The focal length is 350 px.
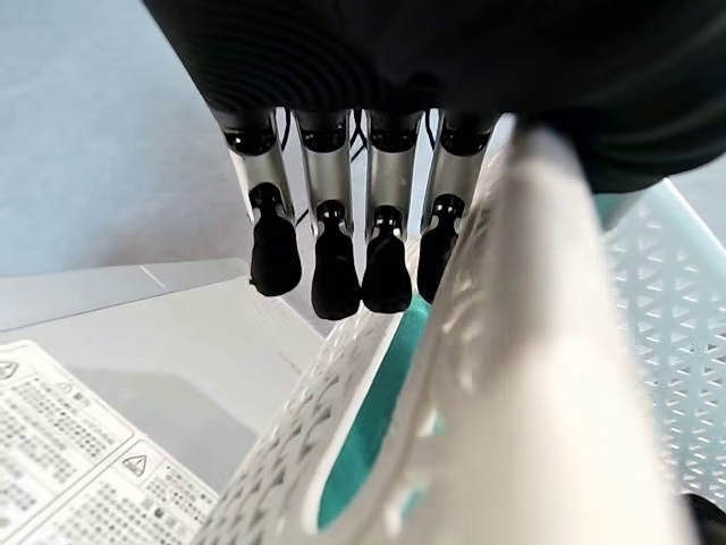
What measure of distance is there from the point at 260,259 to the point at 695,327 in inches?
8.68

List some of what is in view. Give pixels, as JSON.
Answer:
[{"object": "wall", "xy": [102, 148]}]

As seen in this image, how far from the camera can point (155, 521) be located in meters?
0.15

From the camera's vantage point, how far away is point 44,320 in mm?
192

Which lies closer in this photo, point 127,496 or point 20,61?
point 127,496

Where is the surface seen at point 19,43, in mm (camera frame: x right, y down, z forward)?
(-485, -346, 478)

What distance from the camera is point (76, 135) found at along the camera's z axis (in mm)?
489

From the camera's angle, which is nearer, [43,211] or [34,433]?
[34,433]

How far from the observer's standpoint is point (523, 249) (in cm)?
6.4

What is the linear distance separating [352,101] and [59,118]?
0.64 metres

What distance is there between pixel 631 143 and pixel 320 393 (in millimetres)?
124

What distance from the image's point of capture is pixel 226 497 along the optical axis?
0.16 m

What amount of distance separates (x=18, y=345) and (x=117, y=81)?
1.583ft

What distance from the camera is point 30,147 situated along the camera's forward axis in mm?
487

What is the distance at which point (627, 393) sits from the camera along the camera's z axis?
0.05 meters

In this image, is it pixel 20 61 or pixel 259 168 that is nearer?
pixel 259 168

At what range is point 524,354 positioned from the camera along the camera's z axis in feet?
0.18

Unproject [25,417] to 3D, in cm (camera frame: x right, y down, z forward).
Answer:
(-14.3, 5.2, 14.7)
